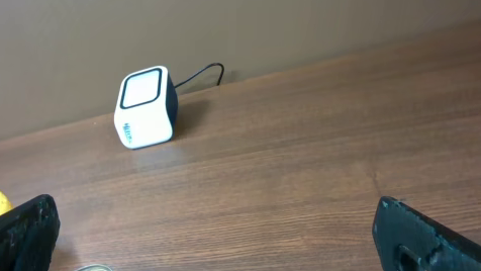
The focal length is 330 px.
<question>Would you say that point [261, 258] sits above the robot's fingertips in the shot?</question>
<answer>No.</answer>
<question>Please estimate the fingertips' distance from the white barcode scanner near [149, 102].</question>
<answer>The separation between the fingertips and the white barcode scanner near [149, 102] measures 0.430 m.</answer>
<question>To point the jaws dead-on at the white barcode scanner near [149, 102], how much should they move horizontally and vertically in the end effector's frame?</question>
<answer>In the gripper's own frame, pointing the fingers straight at the white barcode scanner near [149, 102] calls for a shift of 0.108 m left and 0.158 m down.</answer>
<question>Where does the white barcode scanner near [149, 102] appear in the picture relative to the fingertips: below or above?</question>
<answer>In the picture, the white barcode scanner near [149, 102] is above the fingertips.</answer>
